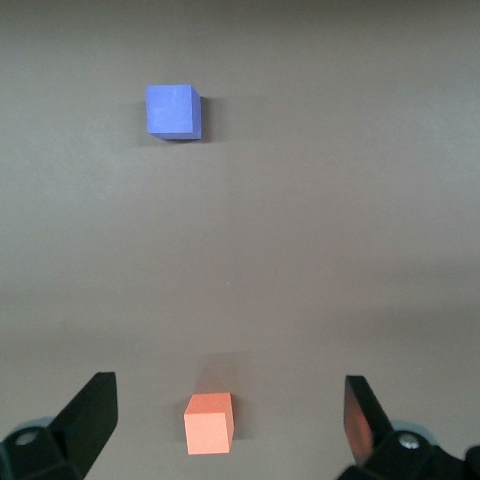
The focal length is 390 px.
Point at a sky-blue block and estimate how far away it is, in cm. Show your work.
Position in the image: (173, 105)
Endpoints: (147, 112), (200, 112)
Size in pixels = 200 - 147 = 53 px
Actual size ~ 7.0 cm
Depth = focal length * actual size / size in pixels = 390 * 7.0 / 53 = 51.5 cm
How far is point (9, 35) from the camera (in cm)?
55.3
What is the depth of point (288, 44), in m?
0.54
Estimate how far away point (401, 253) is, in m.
0.57
